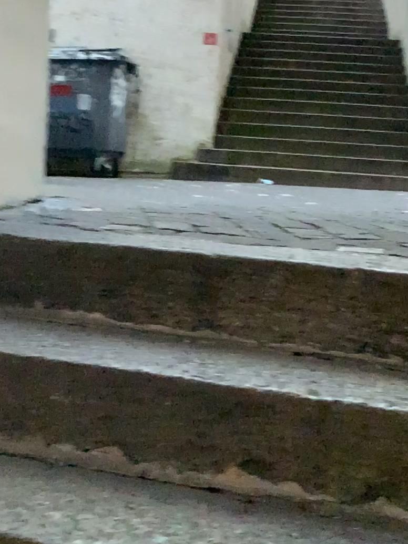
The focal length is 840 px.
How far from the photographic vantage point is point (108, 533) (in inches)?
46.0

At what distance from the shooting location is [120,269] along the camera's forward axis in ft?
5.47

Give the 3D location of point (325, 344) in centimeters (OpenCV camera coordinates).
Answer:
(22, 13, 156)

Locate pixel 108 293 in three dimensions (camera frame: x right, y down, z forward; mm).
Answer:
(-192, 42, 1686)

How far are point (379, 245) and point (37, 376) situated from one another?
0.83 m

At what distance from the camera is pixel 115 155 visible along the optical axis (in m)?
2.75

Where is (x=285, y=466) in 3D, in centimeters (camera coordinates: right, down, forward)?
(13, 30, 132)

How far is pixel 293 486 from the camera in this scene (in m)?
1.31

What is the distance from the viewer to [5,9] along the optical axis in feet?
7.62

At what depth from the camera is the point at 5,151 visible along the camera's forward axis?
237 centimetres

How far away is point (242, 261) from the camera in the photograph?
5.29ft

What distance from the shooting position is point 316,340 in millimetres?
1567

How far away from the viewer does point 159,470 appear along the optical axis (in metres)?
1.37
